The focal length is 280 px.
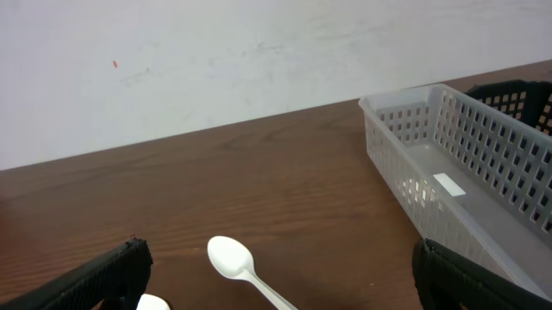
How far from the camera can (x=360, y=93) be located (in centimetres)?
63.4

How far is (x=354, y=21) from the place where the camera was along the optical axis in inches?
21.90

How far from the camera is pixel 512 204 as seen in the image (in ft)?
0.980

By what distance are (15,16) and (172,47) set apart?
0.254 meters

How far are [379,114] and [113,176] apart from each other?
0.463 meters

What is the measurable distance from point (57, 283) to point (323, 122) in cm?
52.4

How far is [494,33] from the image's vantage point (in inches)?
24.06

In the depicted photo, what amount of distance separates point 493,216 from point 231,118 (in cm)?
48.5

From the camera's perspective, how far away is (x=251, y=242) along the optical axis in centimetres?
32.3

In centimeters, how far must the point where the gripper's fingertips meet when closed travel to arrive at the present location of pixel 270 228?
24.7

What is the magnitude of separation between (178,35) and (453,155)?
503 mm

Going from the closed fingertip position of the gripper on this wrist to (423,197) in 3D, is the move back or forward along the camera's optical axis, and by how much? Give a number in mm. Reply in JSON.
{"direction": "forward", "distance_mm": 169}

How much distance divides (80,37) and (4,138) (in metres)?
0.276

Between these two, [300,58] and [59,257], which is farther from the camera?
[300,58]

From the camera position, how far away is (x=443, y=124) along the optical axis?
0.401 meters

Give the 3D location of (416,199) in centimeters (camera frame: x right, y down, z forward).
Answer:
(14.0, 4.5, 28.4)

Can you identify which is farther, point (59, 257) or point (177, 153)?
point (177, 153)

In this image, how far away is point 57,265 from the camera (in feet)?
1.098

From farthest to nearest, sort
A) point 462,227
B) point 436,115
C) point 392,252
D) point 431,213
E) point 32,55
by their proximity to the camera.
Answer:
point 32,55 > point 436,115 > point 392,252 > point 431,213 > point 462,227

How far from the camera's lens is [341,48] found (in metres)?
0.578

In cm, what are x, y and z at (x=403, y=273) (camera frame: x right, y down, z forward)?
(11.8, 11.1, 26.3)

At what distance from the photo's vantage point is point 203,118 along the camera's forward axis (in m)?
0.607

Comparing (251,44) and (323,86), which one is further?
(323,86)

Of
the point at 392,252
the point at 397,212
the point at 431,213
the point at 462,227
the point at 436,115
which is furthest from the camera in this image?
the point at 436,115

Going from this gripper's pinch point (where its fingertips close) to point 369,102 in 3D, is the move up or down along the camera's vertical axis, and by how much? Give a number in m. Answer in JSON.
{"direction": "up", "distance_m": 0.110}

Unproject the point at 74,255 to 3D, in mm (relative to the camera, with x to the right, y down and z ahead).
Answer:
(-254, 124, 345)

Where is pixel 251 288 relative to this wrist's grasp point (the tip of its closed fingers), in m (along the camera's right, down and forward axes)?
(-0.025, 0.096, 0.177)
